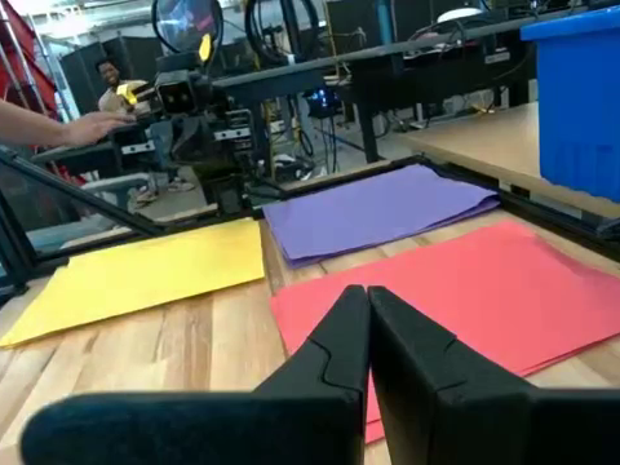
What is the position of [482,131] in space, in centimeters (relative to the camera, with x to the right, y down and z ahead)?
(39.1, -22.9, 93.2)

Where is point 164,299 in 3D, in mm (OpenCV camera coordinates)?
(-181, 83, 535)

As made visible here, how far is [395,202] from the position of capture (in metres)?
0.662

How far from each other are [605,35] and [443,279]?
309mm

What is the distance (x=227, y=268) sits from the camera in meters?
0.577

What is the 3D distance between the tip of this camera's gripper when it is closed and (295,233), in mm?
532

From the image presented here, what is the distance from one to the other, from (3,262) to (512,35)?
1.286 metres

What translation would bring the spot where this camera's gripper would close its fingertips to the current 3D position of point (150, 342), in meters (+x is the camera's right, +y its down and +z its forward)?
(-0.186, 0.099, 0.349)

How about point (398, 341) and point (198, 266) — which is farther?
point (198, 266)

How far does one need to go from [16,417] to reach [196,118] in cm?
37.5

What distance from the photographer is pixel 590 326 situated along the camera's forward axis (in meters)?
0.328

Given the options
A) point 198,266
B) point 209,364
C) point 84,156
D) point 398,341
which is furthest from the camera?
point 84,156

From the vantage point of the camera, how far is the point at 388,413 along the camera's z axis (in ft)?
0.273

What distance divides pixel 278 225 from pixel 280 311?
0.245 meters

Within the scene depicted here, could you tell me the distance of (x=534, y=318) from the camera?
1.162 feet

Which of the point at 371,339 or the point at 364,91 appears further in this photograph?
the point at 364,91

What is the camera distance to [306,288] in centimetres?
49.0

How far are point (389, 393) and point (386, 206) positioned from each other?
0.591 metres

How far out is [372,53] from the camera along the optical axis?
1.043m

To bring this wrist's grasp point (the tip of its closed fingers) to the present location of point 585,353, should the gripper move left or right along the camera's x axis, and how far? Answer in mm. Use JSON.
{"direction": "right", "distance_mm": 193}

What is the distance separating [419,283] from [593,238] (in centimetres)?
19.5

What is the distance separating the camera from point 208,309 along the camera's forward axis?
0.498m

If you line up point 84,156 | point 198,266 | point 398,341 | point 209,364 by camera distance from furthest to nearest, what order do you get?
point 84,156, point 198,266, point 209,364, point 398,341

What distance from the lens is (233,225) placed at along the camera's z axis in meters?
0.735

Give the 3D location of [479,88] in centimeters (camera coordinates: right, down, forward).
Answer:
(48.6, -41.2, 117.6)

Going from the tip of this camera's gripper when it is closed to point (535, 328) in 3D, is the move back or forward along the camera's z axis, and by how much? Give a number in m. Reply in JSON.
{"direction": "forward", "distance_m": 0.234}

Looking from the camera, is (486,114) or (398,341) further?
(486,114)
